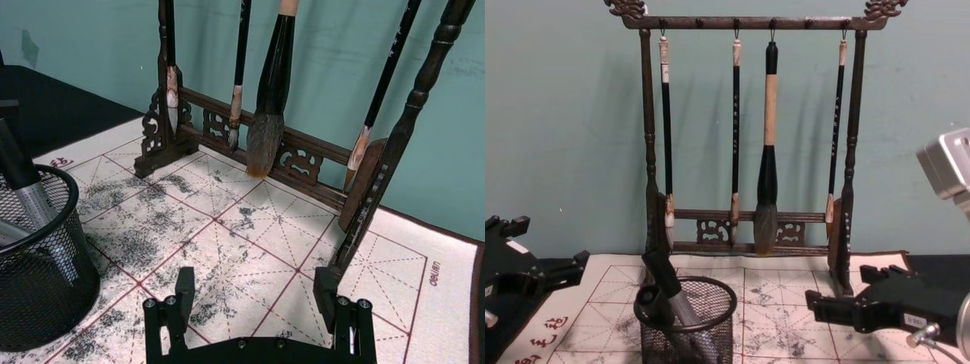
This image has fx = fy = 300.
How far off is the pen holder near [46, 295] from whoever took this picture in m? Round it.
0.19
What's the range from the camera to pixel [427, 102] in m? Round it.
0.31
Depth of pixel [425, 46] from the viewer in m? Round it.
0.29
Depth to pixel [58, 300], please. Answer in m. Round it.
0.20
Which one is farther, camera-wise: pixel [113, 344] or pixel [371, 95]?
pixel [371, 95]
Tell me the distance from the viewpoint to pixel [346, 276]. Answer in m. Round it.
0.27
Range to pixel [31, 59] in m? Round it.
0.64
